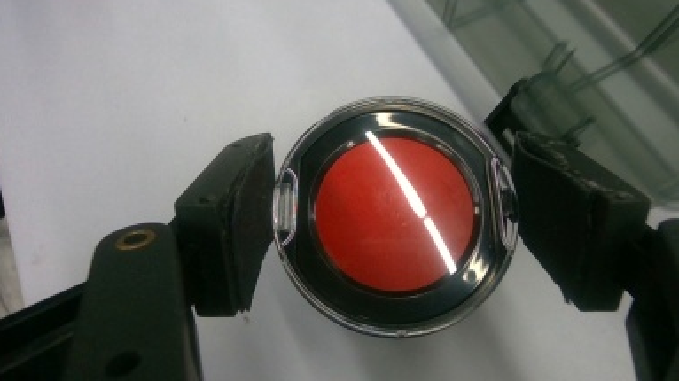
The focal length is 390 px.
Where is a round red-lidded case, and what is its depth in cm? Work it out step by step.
Position in the image: (394, 215)
Opposite edges: (273, 217), (515, 217)
Size in pixels = 515 − 273 = 242 px
Physical size ≈ 5.5 cm
Depth = focal length × physical size ÷ size in pixels = 390 × 5.5 ÷ 242 = 8.9 cm
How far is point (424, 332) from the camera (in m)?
0.08
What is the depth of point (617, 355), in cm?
11.6
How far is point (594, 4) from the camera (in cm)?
16.2
